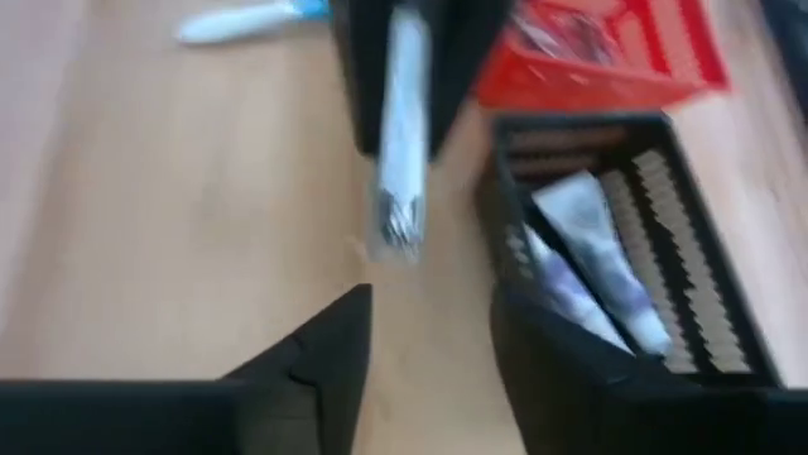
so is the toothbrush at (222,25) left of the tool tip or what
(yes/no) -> Yes
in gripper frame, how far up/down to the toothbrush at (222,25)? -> Up 3.2 in
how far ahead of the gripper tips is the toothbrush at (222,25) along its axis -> 5.4 in
